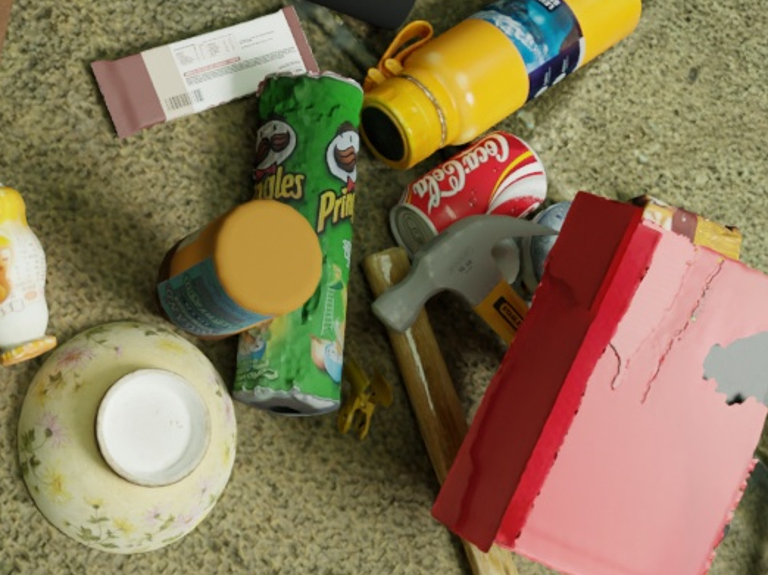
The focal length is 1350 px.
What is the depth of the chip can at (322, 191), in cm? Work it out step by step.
Edge pixels: (313, 74), (285, 414)
Physical span across the line of sight ≈ 22.6 cm
Span in the image = sqrt((313 - 285)^2 + (414 - 74)^2) = 341 px
Depth = focal length * physical span / span in the image = 1350 * 22.6 / 341 = 89.5 cm
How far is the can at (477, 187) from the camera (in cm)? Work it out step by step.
Edge pixels: (389, 218), (543, 165)
Physical span across the line of sight ≈ 11.5 cm
Span in the image = sqrt((543 - 389)^2 + (218 - 165)^2) = 163 px
Depth = focal length * physical span / span in the image = 1350 * 11.5 / 163 = 95.2 cm
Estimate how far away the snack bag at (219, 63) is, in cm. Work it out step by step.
Edge pixels: (105, 101), (304, 33)
Physical span across the line of sight ≈ 14.5 cm
Span in the image = sqrt((304 - 105)^2 + (101 - 33)^2) = 210 px
Depth = focal length * physical span / span in the image = 1350 * 14.5 / 210 = 93.2 cm
